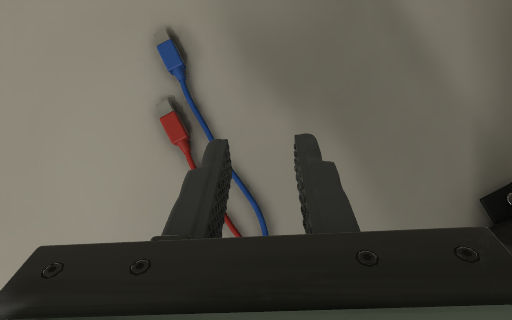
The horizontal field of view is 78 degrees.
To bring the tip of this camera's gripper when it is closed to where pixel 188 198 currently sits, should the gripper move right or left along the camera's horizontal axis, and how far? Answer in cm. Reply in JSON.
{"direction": "left", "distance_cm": 2.8}

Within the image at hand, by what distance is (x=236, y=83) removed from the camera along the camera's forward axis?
0.276 m

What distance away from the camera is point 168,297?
0.210 ft

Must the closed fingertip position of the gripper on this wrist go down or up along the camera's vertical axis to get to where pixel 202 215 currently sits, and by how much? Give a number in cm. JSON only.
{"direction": "down", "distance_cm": 2.2}

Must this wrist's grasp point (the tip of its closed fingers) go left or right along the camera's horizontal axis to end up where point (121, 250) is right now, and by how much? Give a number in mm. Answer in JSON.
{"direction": "left", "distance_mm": 36}

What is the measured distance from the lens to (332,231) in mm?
94

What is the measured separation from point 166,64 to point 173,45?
18mm

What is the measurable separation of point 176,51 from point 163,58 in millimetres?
13

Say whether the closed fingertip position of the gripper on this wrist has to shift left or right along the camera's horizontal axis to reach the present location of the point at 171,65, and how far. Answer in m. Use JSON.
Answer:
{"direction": "left", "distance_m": 0.075}

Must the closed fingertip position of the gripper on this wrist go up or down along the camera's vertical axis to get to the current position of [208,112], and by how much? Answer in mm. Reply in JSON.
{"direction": "up", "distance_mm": 38}

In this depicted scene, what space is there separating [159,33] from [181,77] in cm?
4.4

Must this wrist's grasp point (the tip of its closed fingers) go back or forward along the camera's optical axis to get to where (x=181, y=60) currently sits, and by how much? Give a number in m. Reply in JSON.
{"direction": "forward", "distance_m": 0.105}

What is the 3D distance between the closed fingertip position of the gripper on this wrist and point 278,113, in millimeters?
114

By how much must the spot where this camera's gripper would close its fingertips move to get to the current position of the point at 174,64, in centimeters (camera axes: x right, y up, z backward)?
(-7.2, 7.7, -10.4)

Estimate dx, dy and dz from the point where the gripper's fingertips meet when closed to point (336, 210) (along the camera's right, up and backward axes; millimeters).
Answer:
(23, -20, 61)

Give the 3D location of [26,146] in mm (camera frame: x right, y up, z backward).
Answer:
(-205, 12, -284)

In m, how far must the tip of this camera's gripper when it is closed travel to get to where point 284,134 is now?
0.109

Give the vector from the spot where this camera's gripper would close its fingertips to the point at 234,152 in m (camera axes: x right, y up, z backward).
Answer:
(-0.022, 0.003, -0.107)

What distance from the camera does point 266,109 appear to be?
0.272 m

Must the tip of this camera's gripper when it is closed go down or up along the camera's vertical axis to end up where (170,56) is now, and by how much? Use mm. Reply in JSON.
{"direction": "up", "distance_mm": 84}
